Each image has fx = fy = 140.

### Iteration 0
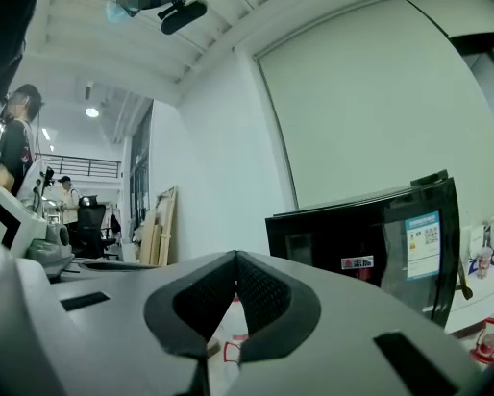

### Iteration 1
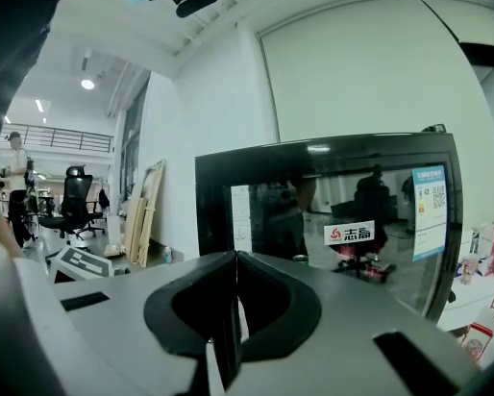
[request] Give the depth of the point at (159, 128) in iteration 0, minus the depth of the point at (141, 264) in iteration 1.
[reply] 0.74 m
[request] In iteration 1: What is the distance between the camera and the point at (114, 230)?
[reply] 1.63 m
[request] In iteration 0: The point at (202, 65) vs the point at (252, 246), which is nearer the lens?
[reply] the point at (252, 246)
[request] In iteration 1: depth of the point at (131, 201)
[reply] 1.78 m
